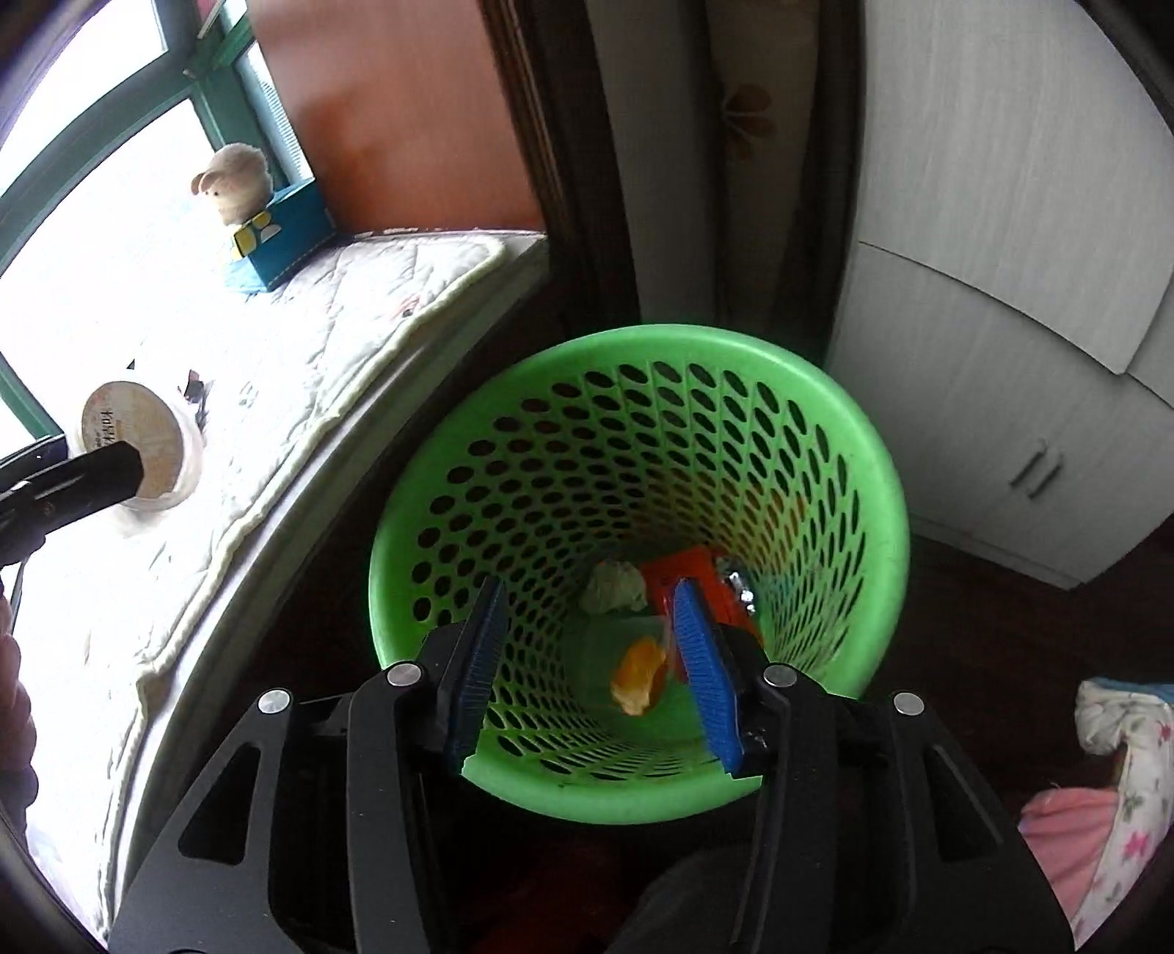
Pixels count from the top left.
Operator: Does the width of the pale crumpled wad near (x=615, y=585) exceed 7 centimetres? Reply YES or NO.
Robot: NO
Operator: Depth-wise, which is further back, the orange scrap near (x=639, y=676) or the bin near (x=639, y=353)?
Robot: the orange scrap
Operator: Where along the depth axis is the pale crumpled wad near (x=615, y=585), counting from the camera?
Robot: approx. 39.1 centimetres
